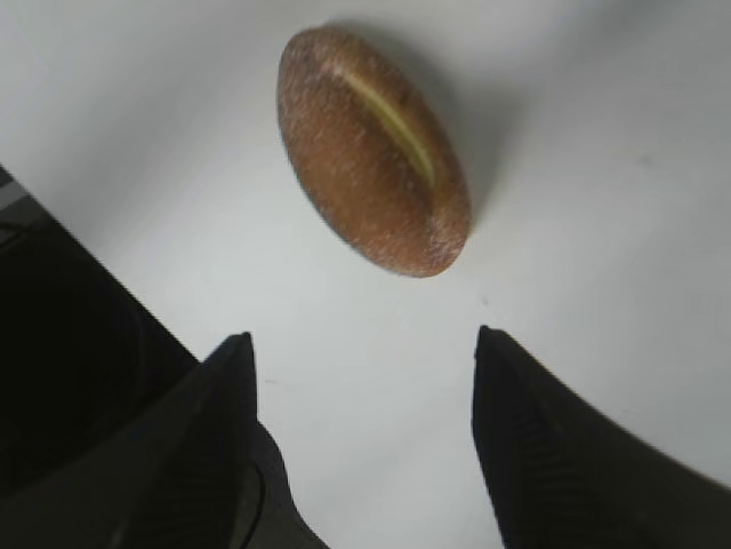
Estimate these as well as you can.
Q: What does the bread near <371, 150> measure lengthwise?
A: about 11.3 centimetres
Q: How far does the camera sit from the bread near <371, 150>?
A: about 20.7 centimetres
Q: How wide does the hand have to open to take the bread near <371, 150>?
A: about 5.9 centimetres
